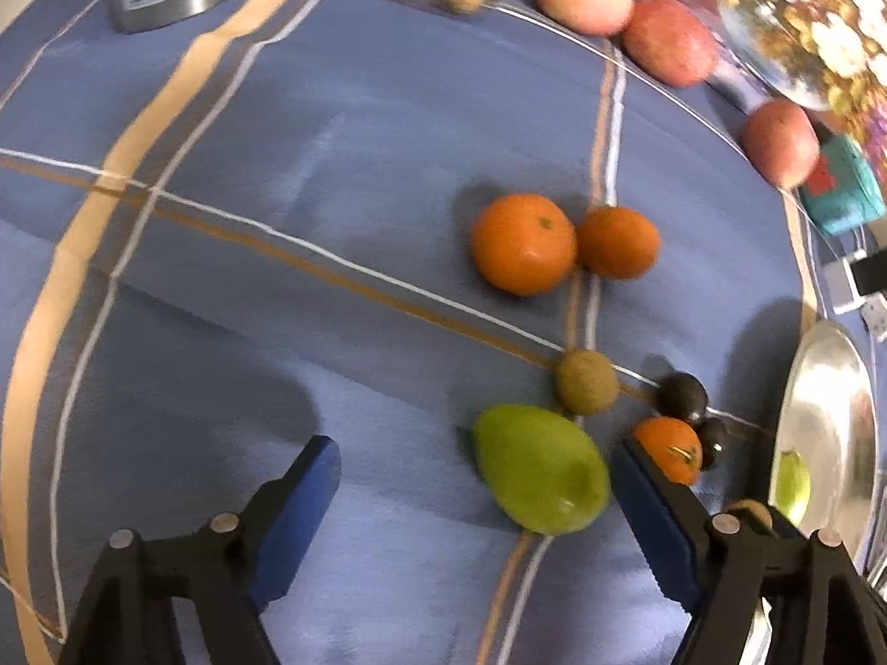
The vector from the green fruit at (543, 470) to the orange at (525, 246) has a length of 0.076 meters.
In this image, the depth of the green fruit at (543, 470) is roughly 0.119 meters.
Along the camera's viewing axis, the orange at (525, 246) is 0.138 meters out.
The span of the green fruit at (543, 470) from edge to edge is 0.037 meters.
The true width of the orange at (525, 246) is 0.039 meters.
